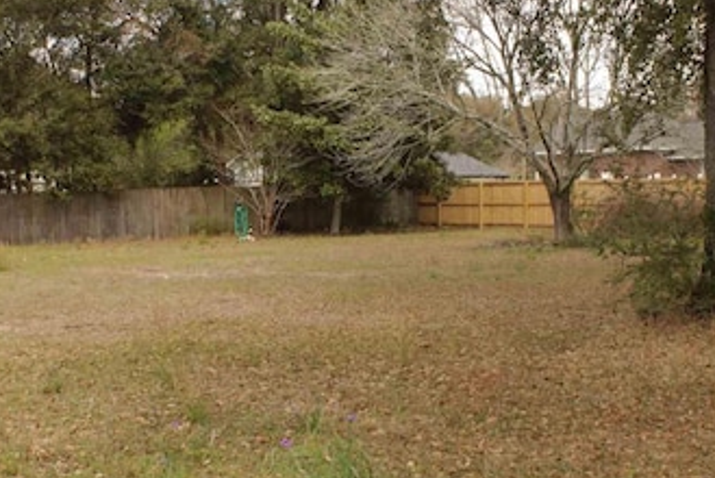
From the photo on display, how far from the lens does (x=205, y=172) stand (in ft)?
97.9

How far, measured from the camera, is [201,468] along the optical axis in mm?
4795

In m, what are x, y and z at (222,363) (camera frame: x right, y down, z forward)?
(-1.06, 0.98, 7.46)

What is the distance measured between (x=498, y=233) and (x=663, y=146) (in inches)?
251

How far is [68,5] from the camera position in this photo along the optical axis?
26.1 m

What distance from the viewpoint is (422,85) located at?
21.4m

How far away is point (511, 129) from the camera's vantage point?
21737 mm

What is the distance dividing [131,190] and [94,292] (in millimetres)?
15055

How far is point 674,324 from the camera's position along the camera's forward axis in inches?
337

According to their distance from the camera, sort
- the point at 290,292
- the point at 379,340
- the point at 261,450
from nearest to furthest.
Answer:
1. the point at 261,450
2. the point at 379,340
3. the point at 290,292

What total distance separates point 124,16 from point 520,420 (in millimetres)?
24794

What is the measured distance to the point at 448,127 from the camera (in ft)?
72.6

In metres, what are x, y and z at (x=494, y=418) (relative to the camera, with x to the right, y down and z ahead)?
(0.79, 1.04, 5.61)

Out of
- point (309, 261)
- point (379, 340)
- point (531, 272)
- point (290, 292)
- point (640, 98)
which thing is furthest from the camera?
point (309, 261)

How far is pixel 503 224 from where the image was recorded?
3067 cm

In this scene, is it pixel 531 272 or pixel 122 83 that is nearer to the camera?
pixel 531 272

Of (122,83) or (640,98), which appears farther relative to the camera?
(122,83)

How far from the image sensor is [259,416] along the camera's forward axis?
576 centimetres

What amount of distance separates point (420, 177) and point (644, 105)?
1889cm

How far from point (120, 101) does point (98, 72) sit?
102cm

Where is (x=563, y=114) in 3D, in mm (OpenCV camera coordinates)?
(4335, -2629, 20811)

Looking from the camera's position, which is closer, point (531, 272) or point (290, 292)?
point (290, 292)

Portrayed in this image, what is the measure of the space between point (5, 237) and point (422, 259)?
12.8 m
